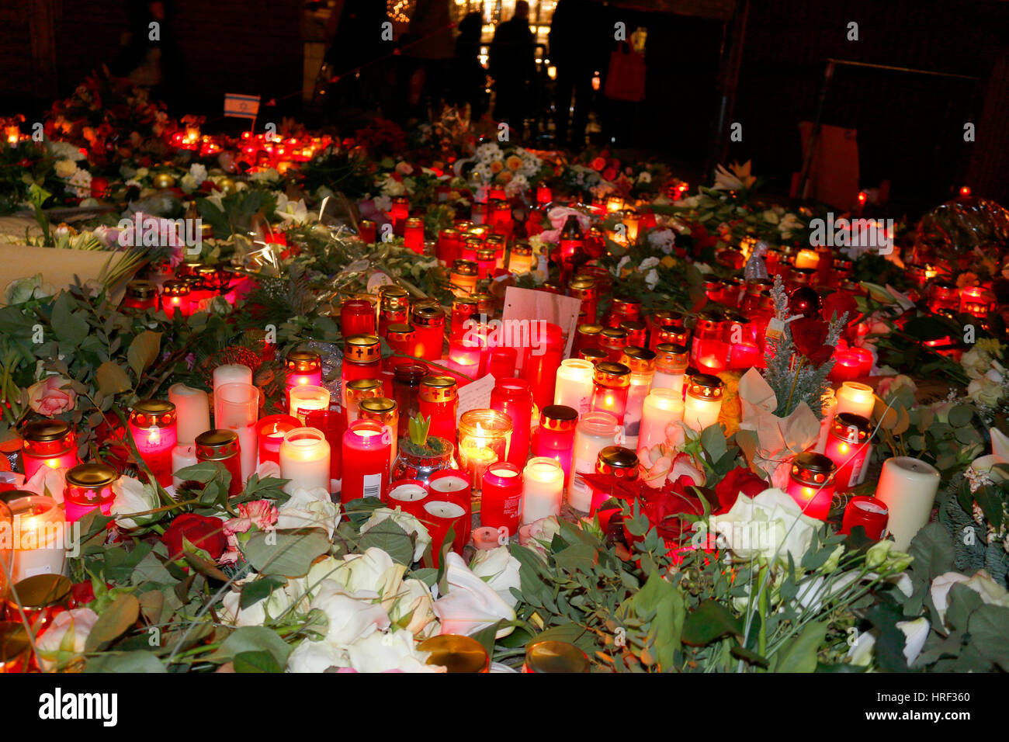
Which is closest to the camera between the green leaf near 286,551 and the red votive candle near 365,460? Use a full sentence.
Out of the green leaf near 286,551 and the red votive candle near 365,460, closest to the camera is the green leaf.
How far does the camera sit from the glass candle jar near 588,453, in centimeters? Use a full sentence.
In this image, the depth of the glass candle jar near 588,453 is roughly 132.0cm.
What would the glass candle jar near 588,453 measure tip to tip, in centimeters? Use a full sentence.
Judging from the image, the glass candle jar near 588,453 is about 13.2cm long.
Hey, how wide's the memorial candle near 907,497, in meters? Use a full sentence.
The breadth of the memorial candle near 907,497 is about 0.072m.
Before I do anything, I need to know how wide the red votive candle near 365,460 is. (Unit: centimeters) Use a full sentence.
The width of the red votive candle near 365,460 is 5.4cm.
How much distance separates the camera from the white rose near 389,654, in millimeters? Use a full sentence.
Measured from the camera, the white rose near 389,654 is 850mm away.
